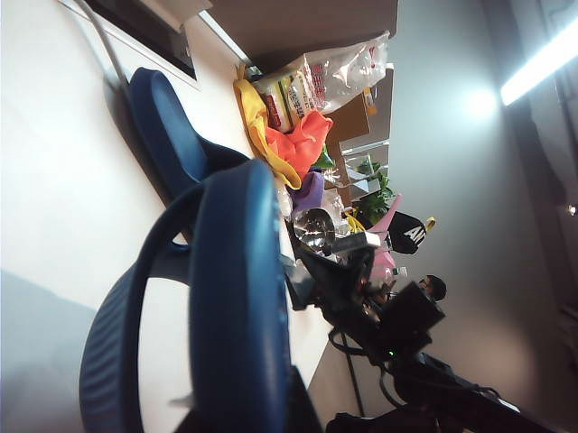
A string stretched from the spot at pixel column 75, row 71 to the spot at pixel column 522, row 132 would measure 4.42 meters.
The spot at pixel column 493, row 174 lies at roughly 4.10 meters from the camera.
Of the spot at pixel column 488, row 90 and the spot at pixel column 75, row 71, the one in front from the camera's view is the spot at pixel column 75, row 71.
